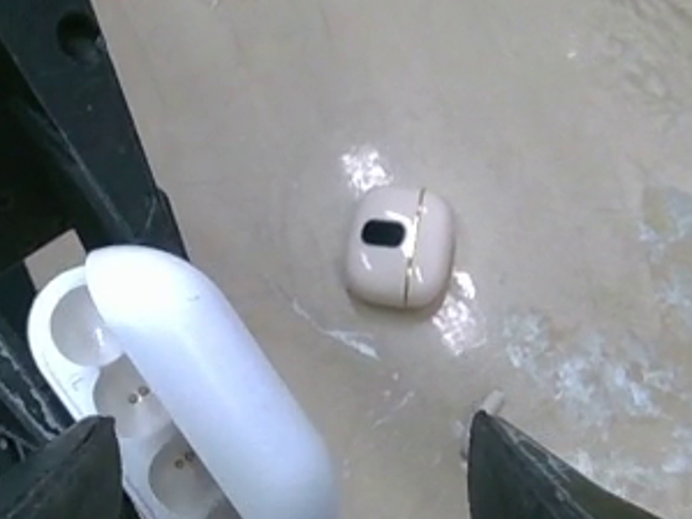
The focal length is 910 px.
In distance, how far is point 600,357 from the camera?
1.265 feet

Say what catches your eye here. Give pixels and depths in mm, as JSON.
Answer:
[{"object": "wireless bluetooth earbuds", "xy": [399, 244], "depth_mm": 388}]

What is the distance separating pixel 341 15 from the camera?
1.511ft

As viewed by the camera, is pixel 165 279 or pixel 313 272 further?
pixel 313 272

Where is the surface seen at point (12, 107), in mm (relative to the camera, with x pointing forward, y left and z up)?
(180, 66, 30)

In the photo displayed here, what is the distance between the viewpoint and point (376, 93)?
0.443 metres

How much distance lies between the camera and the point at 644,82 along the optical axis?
429 mm

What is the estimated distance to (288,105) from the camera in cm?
44.5

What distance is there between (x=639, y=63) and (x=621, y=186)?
2.47 inches

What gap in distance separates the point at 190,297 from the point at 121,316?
0.037ft

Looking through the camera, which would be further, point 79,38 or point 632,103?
point 632,103

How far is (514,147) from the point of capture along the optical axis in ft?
1.392

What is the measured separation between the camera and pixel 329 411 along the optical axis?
390mm

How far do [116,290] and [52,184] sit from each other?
0.185ft

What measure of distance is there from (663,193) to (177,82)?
9.29 inches

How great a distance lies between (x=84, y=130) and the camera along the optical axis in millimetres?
162

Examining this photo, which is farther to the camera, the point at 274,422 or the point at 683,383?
the point at 683,383

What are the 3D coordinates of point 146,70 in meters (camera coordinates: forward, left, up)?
(0.462, 0.101, 0.095)
